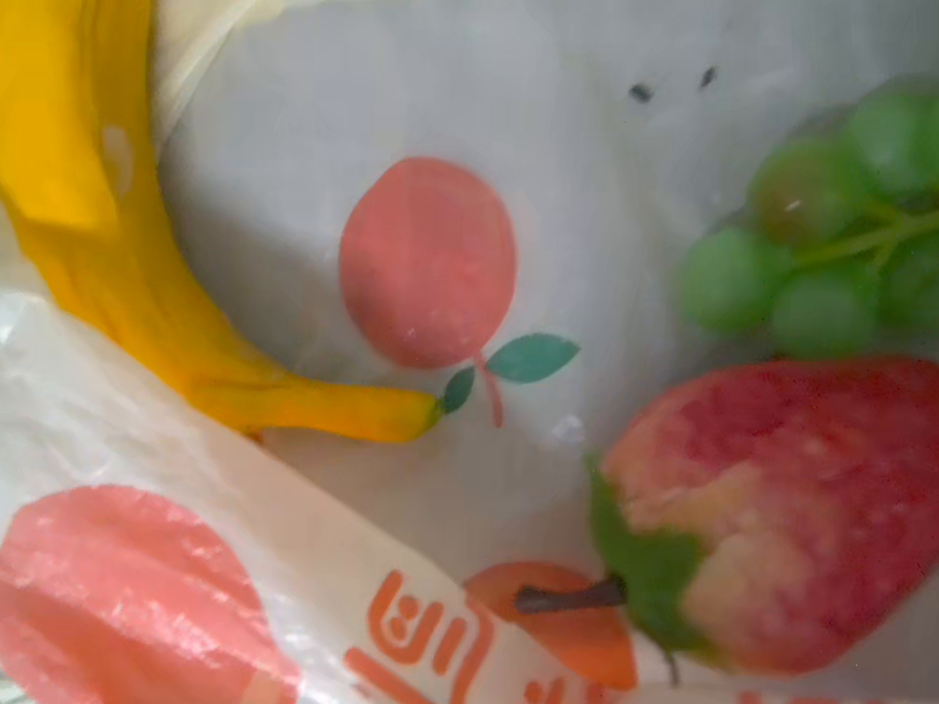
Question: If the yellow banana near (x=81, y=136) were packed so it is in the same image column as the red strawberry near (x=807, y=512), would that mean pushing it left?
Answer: No.

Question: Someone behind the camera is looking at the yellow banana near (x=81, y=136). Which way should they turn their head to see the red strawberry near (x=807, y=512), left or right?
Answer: Right.

